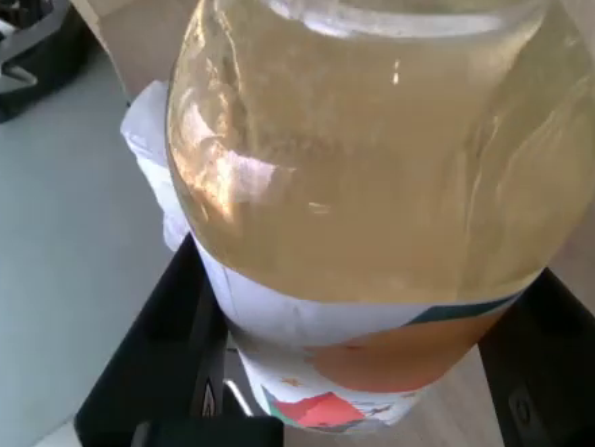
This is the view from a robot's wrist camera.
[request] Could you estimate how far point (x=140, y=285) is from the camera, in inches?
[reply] 52.7
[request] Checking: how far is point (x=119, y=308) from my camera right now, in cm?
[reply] 131.6
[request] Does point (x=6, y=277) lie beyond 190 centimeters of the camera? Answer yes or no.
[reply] no
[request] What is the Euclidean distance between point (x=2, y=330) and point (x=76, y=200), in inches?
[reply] 18.8
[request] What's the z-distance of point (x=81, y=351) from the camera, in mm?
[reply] 1268
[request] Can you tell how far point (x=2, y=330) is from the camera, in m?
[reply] 1.359
